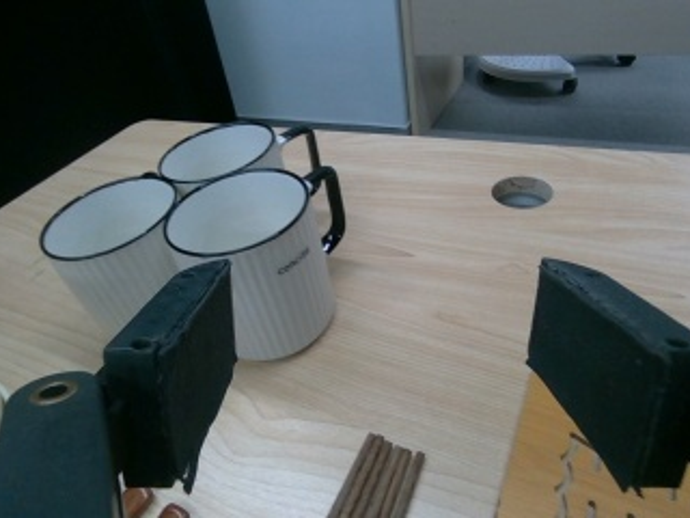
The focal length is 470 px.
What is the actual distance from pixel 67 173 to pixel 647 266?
624 millimetres

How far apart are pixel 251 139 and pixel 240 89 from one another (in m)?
1.607

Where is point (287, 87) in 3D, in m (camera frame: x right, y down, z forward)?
(-0.212, -0.637, 1.736)

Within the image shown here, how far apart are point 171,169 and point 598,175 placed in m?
0.348

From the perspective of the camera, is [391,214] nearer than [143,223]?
No

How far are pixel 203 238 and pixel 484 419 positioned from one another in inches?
7.71

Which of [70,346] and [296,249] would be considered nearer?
[296,249]

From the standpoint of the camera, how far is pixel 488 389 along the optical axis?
10.37 inches

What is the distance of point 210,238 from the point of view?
0.299 metres

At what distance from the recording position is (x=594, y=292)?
0.082 m

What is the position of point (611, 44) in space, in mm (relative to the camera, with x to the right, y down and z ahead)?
(708, -571, 1236)

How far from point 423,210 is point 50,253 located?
0.276 meters

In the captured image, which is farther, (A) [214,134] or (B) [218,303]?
(A) [214,134]

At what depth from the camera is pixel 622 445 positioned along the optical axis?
0.237 feet

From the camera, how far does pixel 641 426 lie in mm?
68

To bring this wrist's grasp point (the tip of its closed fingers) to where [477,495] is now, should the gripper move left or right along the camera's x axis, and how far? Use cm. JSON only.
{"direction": "right", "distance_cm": 5.5}

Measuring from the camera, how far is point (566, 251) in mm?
337

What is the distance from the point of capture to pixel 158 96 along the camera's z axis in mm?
1611

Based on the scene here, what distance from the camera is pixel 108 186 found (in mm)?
324

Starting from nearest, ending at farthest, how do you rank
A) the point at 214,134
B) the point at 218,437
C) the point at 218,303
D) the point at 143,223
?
the point at 218,303 → the point at 218,437 → the point at 143,223 → the point at 214,134

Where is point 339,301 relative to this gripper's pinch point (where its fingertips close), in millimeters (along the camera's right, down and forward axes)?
(-12, 24, 224)

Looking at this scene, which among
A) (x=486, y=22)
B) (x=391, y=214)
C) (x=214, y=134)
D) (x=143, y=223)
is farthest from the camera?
(x=486, y=22)

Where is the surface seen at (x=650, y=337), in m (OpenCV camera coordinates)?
(0.044, 0.011, 0.067)

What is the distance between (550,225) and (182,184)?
0.272 meters

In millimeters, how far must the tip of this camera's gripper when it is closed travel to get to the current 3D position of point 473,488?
162

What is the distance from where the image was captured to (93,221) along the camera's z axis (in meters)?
0.321

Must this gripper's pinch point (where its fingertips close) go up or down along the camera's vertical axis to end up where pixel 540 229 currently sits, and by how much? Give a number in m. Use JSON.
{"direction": "up", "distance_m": 0.029}
